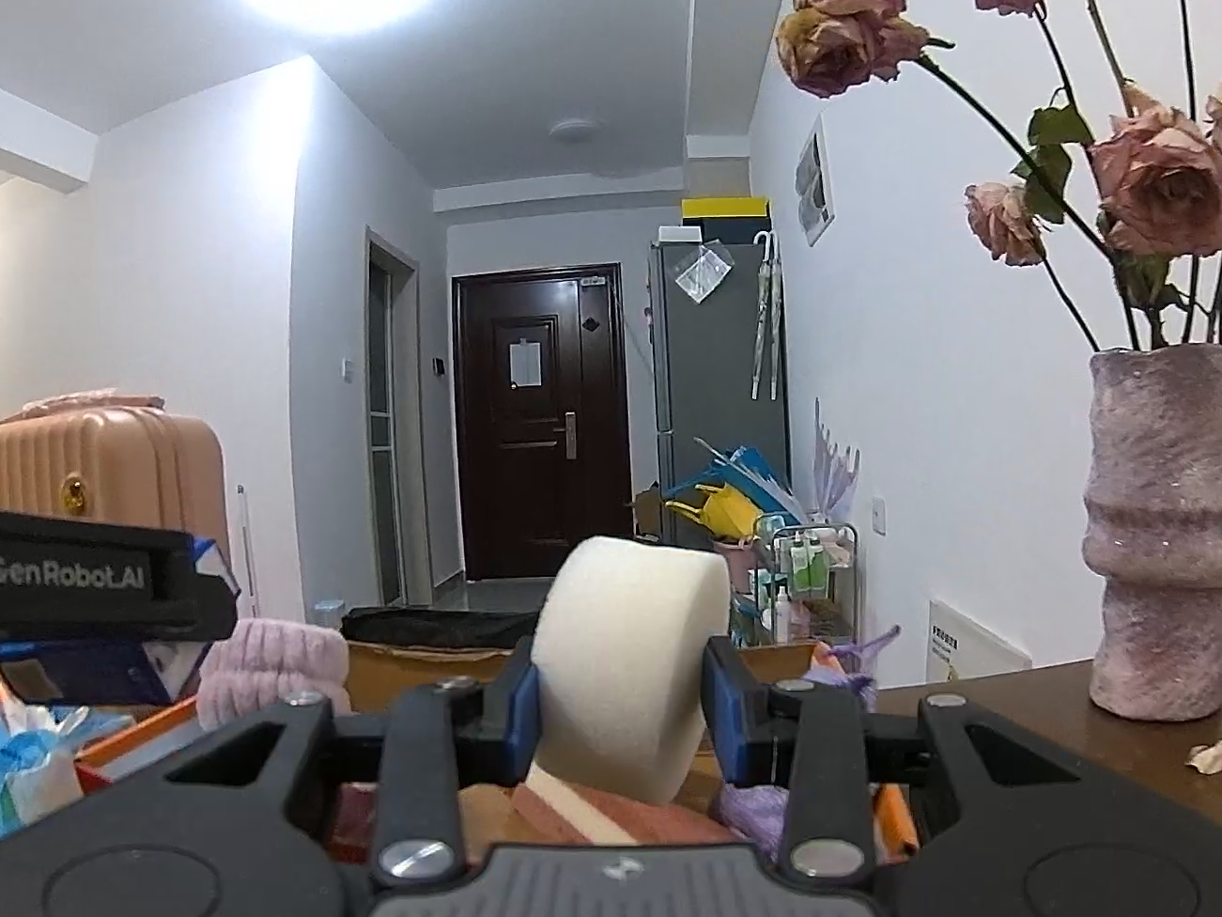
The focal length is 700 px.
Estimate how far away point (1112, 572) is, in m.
0.368
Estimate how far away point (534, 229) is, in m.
4.562
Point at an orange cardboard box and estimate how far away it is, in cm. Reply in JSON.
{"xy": [146, 738], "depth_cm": 25.9}
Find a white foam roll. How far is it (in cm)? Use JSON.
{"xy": [629, 672], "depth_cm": 11.8}
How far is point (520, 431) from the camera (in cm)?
471.0
